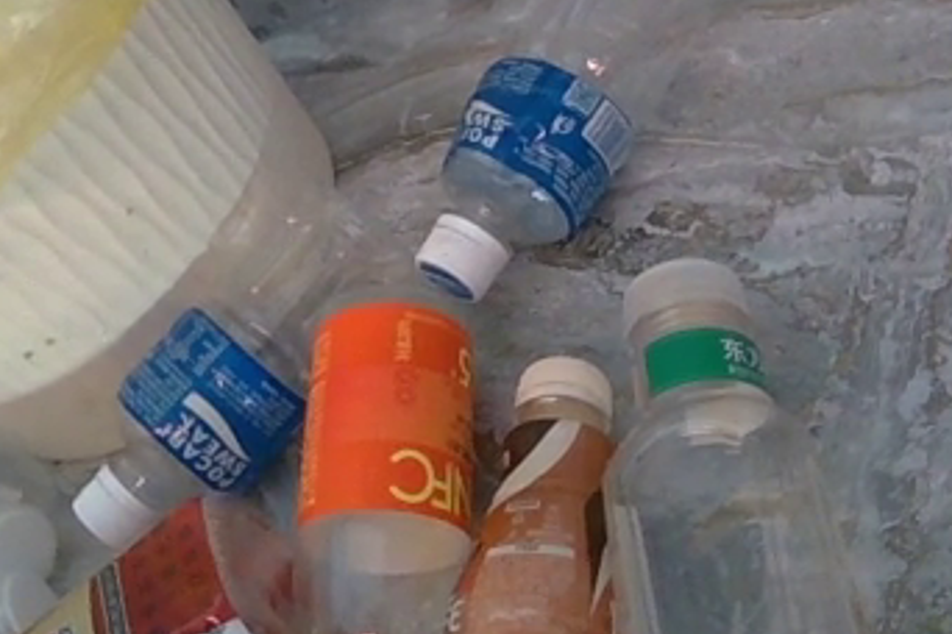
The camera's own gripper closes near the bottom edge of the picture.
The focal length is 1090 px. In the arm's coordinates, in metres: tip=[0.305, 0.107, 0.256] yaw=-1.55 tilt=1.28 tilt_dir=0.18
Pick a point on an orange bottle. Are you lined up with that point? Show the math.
Orange bottle: at (382, 490)
Where the gripper would land if lowered straight down: below the image
Offset right in the image ≈ -0.117 m
Offset up in the image ≈ 0.138 m
Image right, in the arm's axes = (cos(yaw), sin(yaw)) = (cos(-1.55), sin(-1.55)) = (0.021, -1.000)
Image up, in the arm's axes = (-sin(yaw), cos(yaw)) = (1.000, 0.021)
Move = offset right · image right + offset up · image up = -0.117 · (0.021, -1.000) + 0.138 · (1.000, 0.021) = (0.136, 0.120) m
New position = tip + move = (0.305, 0.107) + (0.136, 0.120) = (0.441, 0.227) m
Length of the move = √(0.136² + 0.120²) = 0.181 m
Lined up (within 0.02 m)? 0.181 ≥ 0.02, so no
